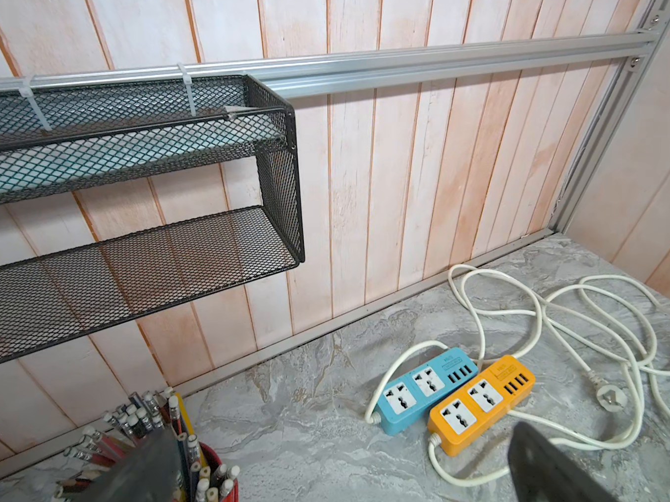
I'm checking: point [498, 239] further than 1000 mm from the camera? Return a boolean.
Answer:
false
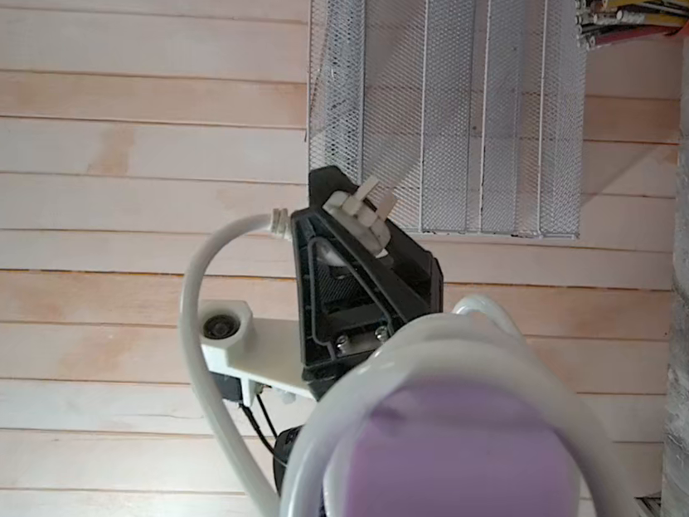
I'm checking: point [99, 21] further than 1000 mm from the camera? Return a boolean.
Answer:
false
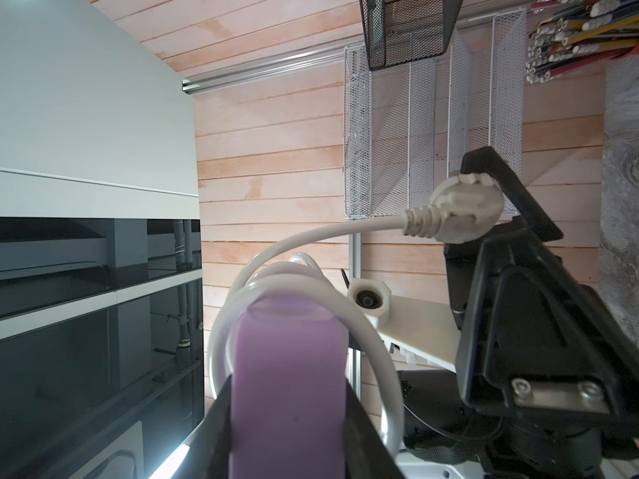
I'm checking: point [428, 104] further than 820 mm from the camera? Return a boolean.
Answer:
false
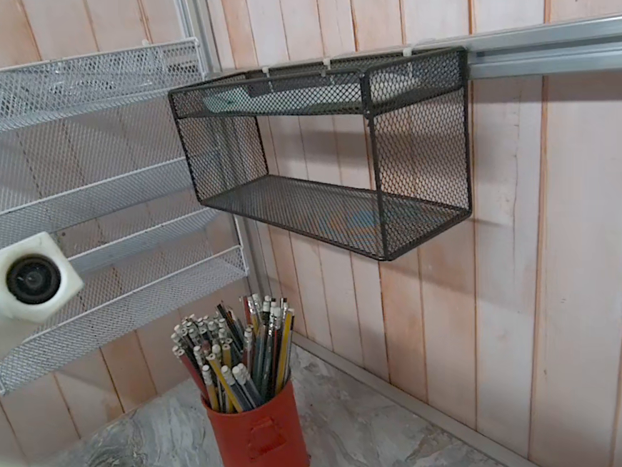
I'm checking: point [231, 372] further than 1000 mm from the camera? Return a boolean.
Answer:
false
